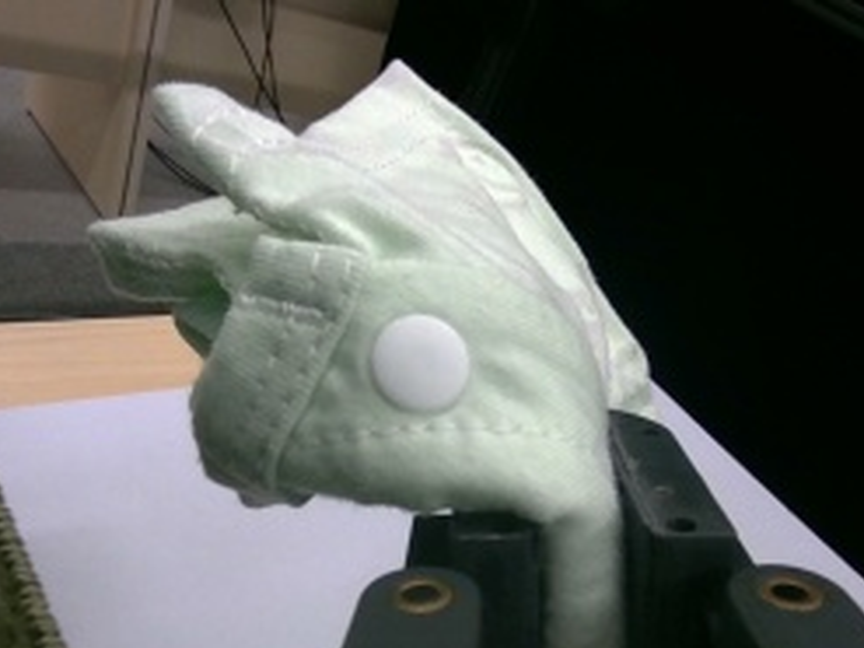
how far away is the white snap button from the camera in this shot
Use metres. Digits only.
Answer:
0.081
How wide is the white snap button where the fingers would close on it? Use metres. Digits only.
Answer:
0.010
